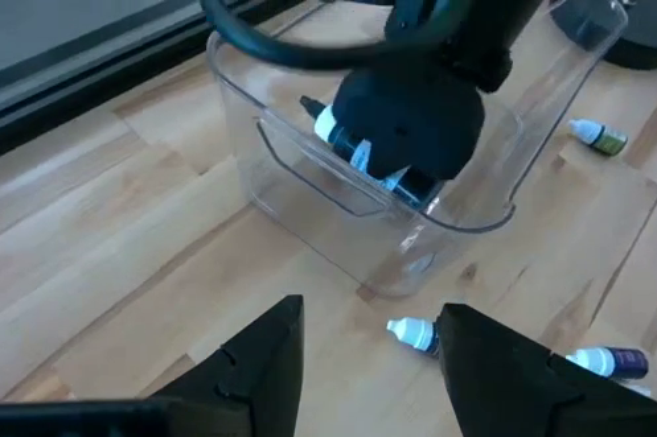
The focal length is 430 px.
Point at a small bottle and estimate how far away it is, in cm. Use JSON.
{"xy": [599, 136], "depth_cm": 36.2}
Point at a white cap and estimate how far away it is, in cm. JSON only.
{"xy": [410, 329], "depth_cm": 25.3}
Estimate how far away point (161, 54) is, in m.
0.331
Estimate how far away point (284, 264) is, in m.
0.275
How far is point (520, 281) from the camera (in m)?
0.297
